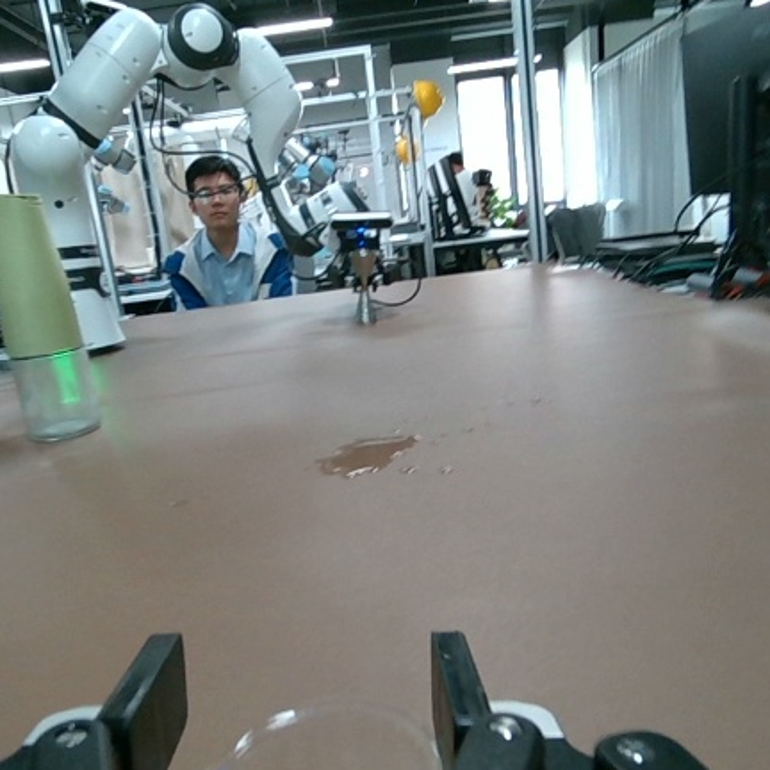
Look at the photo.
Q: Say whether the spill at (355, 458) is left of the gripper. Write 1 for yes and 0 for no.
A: 0
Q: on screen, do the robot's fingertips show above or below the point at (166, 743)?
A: Above.
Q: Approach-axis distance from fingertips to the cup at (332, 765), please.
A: 0.052 meters.
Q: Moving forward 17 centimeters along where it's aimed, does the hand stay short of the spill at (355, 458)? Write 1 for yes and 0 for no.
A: 1
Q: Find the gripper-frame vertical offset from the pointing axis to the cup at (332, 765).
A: 0.063 meters down.
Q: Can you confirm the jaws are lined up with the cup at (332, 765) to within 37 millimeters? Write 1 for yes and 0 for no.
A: 0
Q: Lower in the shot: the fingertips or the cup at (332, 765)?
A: The cup at (332, 765).
